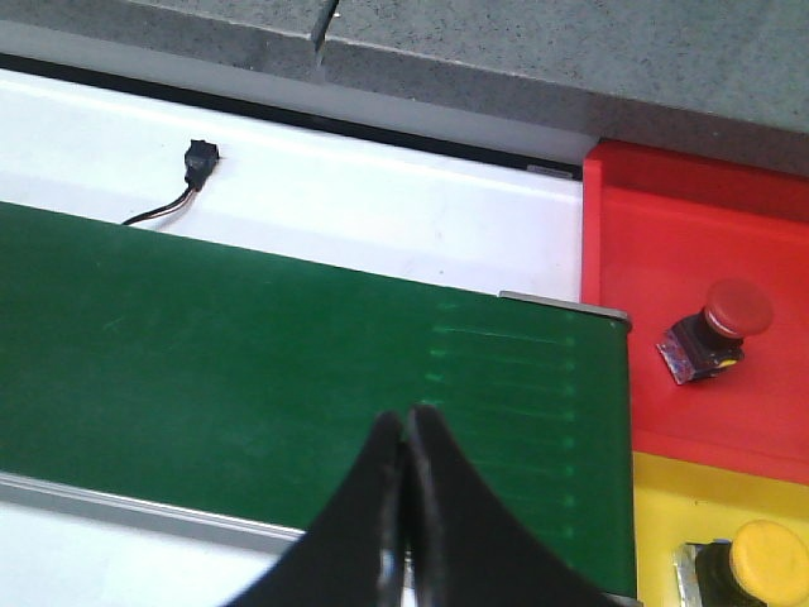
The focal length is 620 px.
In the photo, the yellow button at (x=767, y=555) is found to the right of the gripper.
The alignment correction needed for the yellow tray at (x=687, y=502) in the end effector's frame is 0.168 meters right and 0.182 meters down.
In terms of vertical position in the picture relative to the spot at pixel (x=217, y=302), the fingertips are further down.
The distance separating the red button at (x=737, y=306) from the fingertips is 0.317 meters.
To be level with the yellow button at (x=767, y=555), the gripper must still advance 0.133 meters.
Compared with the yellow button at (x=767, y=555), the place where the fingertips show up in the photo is higher.
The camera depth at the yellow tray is 0.378 meters.
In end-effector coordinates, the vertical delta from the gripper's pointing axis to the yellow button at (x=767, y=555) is 0.148 meters down.
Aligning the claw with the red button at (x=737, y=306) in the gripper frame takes 0.192 meters right and 0.067 meters down.
